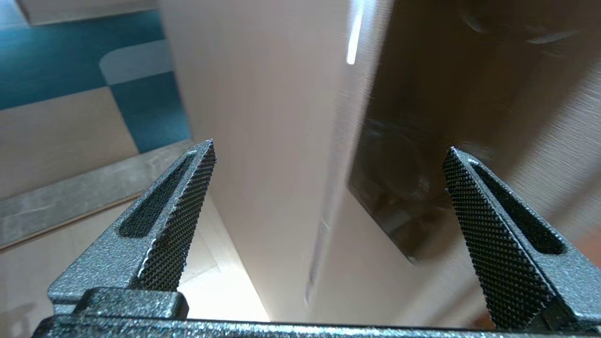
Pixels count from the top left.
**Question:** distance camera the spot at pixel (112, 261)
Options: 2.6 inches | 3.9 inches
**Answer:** 2.6 inches

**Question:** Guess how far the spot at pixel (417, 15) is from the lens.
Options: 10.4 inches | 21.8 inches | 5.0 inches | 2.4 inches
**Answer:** 5.0 inches

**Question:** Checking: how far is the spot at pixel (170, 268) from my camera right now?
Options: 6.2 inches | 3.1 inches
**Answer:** 3.1 inches

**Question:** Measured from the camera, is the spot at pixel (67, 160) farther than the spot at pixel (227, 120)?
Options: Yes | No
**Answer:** Yes

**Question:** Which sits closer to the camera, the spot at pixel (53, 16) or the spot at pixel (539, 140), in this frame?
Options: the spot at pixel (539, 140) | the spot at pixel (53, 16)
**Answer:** the spot at pixel (539, 140)

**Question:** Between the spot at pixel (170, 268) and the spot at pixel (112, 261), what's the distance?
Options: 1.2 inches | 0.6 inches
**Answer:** 0.6 inches

